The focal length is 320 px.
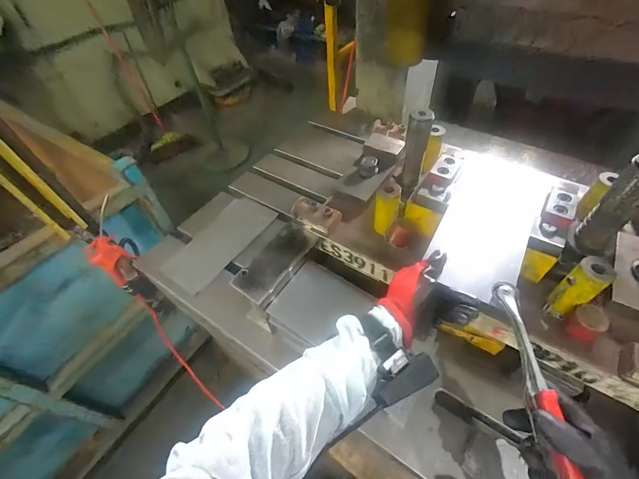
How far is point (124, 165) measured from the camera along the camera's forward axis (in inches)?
34.94

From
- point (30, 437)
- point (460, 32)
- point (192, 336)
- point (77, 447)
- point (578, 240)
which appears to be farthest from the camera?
point (192, 336)

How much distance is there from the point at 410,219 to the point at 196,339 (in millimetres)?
1335

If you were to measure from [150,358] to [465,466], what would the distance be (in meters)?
1.251

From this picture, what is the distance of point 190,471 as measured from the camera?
242 millimetres

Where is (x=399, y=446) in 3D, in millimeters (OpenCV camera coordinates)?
(124, 317, 488)

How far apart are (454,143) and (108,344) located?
1490mm

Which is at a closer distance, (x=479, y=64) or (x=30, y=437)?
(x=479, y=64)

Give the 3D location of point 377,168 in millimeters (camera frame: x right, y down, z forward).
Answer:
(124, -150, 656)

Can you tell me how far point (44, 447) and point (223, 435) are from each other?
4.246 feet

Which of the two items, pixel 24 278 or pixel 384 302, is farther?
pixel 24 278

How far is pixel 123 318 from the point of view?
1.117m

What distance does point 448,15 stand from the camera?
33.6 centimetres

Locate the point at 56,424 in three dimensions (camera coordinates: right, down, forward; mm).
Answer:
(-885, 623, 1123)

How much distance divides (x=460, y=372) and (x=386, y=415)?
0.149m

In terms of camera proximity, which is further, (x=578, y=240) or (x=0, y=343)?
(x=0, y=343)

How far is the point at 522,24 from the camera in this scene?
301 mm

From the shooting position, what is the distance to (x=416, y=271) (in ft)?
1.304

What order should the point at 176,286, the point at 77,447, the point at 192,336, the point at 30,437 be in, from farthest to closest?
the point at 192,336
the point at 77,447
the point at 30,437
the point at 176,286

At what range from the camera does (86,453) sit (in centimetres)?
123.0

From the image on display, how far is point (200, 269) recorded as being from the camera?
79.4 centimetres

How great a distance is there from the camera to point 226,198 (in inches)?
35.47

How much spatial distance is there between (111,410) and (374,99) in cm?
150.4
